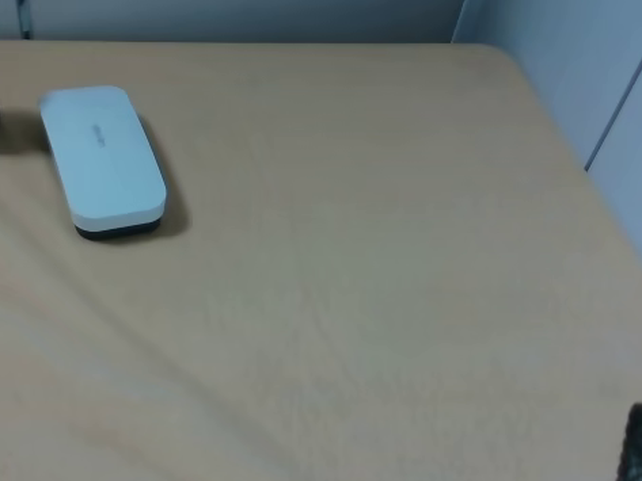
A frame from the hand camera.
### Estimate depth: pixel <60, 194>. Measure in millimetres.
Approx. 532 mm

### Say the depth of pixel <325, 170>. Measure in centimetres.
Approx. 59.1 cm

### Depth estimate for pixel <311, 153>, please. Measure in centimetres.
Approx. 60.1 cm

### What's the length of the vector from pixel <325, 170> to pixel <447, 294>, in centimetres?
Approx. 13.2 cm

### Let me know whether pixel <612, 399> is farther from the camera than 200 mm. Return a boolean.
True

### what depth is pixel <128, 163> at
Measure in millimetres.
Approx. 525 mm

